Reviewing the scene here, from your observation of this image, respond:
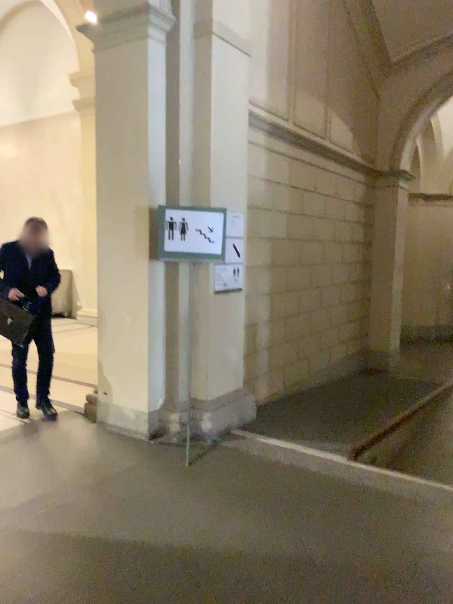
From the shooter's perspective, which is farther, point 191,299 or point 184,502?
point 191,299

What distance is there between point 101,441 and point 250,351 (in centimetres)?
166

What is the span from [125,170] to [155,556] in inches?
106

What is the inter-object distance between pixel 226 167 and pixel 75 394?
2.64m

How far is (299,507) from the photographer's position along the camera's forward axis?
297cm

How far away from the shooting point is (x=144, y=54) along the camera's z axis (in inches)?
149

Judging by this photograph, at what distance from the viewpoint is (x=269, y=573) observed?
2367 millimetres

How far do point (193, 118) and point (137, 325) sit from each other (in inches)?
65.4

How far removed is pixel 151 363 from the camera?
397cm

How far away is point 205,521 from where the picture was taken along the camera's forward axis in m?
2.80

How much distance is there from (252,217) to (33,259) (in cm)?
204

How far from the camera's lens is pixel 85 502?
9.75 feet

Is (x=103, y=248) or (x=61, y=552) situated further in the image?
(x=103, y=248)

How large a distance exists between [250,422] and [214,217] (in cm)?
184

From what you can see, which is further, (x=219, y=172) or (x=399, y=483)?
(x=219, y=172)

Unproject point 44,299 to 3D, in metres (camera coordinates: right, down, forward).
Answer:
(-1.55, 0.00, 4.26)

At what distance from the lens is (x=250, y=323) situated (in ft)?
15.9

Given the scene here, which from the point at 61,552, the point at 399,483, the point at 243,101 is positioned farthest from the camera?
the point at 243,101

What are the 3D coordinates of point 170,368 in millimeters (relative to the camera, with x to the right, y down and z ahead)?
(-465, 548, 4051)

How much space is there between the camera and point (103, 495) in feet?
10.0

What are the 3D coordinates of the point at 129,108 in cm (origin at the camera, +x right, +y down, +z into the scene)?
(-74, -146, 382)

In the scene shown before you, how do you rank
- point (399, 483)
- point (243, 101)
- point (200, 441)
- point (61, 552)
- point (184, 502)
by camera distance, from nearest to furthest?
point (61, 552) < point (184, 502) < point (399, 483) < point (200, 441) < point (243, 101)

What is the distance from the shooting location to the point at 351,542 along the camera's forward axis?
8.54 feet
